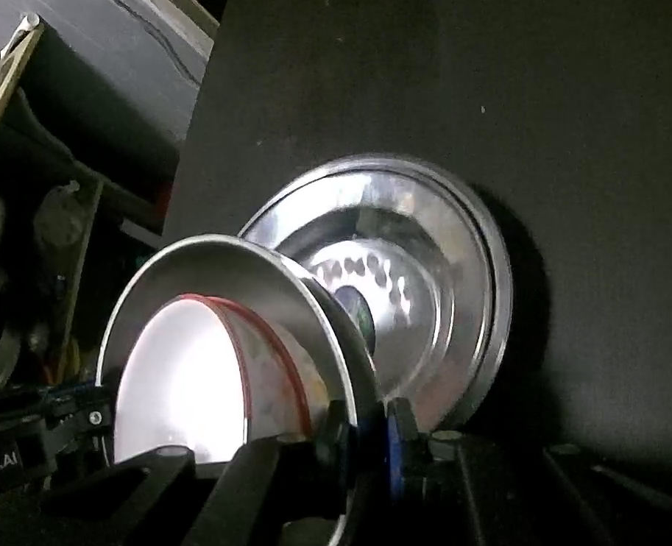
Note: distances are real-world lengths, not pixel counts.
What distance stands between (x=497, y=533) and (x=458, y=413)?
15.3 cm

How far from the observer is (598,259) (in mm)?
234

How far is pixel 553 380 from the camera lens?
22.6 cm

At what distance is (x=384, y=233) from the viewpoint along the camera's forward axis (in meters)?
0.281

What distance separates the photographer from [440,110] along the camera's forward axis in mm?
312

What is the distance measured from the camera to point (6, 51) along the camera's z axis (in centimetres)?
93.8

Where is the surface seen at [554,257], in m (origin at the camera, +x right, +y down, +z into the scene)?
(0.104, -0.007, 0.246)

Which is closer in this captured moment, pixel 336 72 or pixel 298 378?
pixel 298 378

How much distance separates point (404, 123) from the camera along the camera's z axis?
0.323 meters

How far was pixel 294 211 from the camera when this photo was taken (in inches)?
11.91

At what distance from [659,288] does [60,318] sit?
1219 mm

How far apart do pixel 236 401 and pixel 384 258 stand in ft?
0.514

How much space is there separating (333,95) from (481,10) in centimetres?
11.8

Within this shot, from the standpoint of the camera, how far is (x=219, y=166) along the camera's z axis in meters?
0.401

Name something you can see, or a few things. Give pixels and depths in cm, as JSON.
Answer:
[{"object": "steel plate", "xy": [430, 271], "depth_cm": 26.0}]

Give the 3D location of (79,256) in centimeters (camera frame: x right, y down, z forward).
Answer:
(-60.7, -4.1, 118.7)

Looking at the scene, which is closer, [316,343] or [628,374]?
[316,343]

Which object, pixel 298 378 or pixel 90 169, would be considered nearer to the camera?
pixel 298 378
